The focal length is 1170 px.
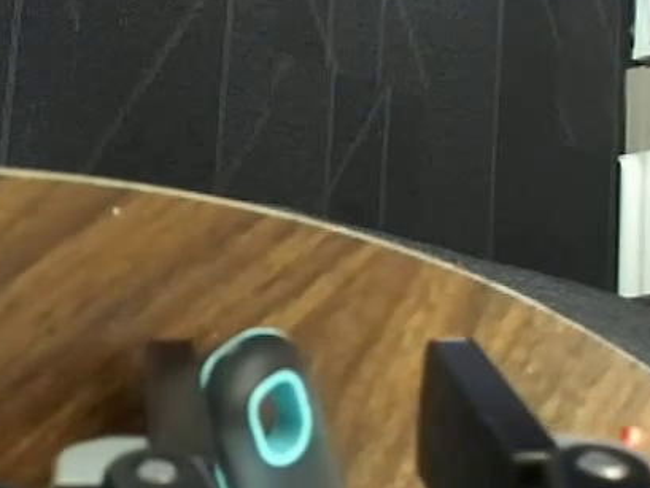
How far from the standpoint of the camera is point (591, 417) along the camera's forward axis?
0.819 ft

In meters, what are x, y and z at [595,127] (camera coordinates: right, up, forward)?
(0.430, 0.189, 2.029)

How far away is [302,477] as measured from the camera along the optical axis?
0.177 m

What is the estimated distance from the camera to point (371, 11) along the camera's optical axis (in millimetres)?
1714

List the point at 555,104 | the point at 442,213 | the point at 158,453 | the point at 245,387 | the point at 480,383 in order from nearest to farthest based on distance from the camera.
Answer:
the point at 158,453, the point at 480,383, the point at 245,387, the point at 442,213, the point at 555,104

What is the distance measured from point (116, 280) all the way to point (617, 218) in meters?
1.948

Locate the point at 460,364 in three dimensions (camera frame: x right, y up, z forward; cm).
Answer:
(1.8, -1.7, 16.7)

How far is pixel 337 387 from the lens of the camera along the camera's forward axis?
20.4cm

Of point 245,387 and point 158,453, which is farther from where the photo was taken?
point 245,387

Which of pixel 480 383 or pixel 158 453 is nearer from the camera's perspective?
pixel 158 453

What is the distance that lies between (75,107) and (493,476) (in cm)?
128.3

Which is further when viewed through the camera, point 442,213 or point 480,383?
point 442,213

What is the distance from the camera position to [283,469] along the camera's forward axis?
17.6cm

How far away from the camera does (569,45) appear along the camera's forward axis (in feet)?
6.577

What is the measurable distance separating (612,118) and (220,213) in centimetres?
194.7

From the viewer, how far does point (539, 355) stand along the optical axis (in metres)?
0.239

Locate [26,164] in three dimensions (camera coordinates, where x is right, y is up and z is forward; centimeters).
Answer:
(-34.9, 9.4, 132.9)

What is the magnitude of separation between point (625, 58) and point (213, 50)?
0.869 meters

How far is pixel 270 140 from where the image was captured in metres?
1.575

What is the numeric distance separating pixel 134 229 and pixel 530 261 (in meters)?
1.751

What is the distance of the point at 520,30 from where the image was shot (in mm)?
1928

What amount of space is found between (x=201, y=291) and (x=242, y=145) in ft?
4.484

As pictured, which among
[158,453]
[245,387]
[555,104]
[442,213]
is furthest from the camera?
[555,104]
